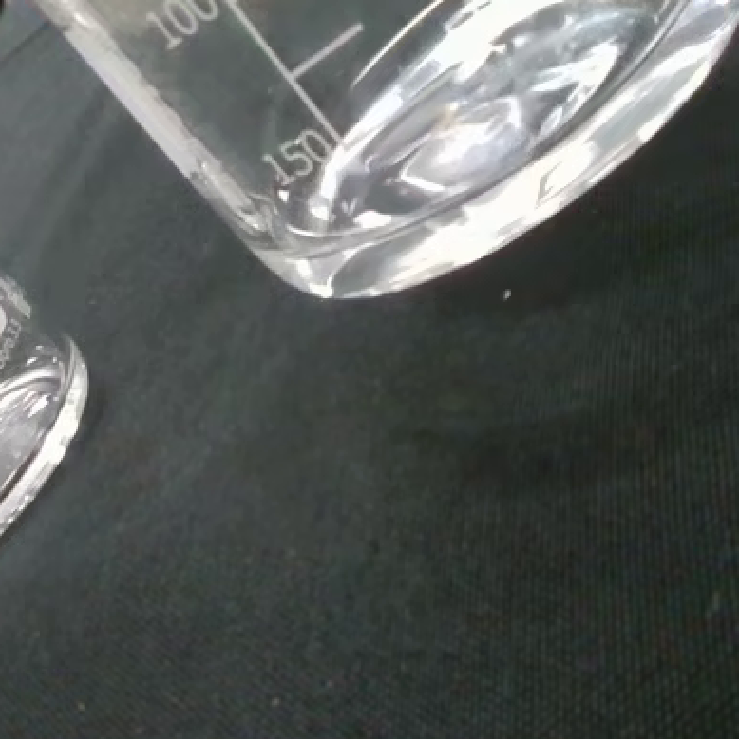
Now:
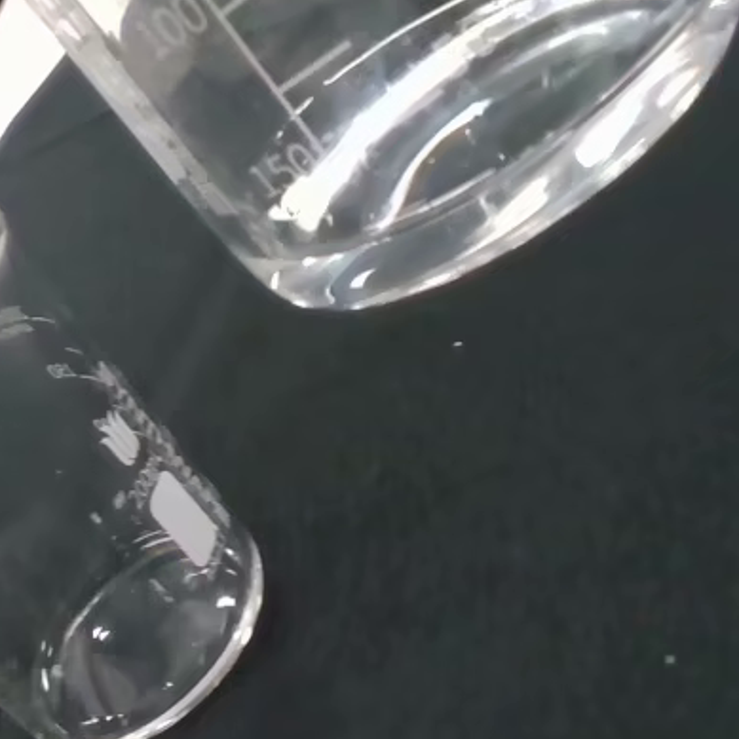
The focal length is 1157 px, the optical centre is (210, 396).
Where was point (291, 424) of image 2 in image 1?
[136, 246]
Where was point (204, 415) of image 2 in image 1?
[56, 271]
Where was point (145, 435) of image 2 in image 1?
out of view
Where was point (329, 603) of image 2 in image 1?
[150, 385]
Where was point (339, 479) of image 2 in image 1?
[175, 275]
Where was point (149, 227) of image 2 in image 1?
[31, 142]
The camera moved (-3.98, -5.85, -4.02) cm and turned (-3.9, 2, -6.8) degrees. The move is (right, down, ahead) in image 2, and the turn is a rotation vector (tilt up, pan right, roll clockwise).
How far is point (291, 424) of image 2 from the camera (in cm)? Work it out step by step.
In image 1: (136, 246)
Lens distortion: small
With the camera's turn undone = (136, 246) rotated by (3.9, -2, 6.8) degrees = (118, 154)
Parallax in y = 154 - 424 = -270 px
Pixels from centre = 154 - 396 = -242 px
Depth = (focal length * move down - pixels from centre * move ahead) / parallax = (1157 * (-5.85) - (-242) * (-4.02)) / (-270) = (-6768.45 - 972.84) / (-270) = -7741.29 / (-270) = 28.7 cm
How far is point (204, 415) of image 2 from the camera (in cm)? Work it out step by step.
In image 1: (56, 271)
Lens distortion: small
With the camera's turn undone = (56, 271) rotated by (3.9, -2, 6.8) degrees = (34, 170)
Parallax in y = 170 - 415 = -245 px
Pixels from centre = 170 - 396 = -226 px
Depth = (focal length * move down - pixels from centre * move ahead) / parallax = (1157 * (-5.85) - (-226) * (-4.02)) / (-245) = (-6768.45 - 908.52) / (-245) = -7676.97 / (-245) = 31.3 cm
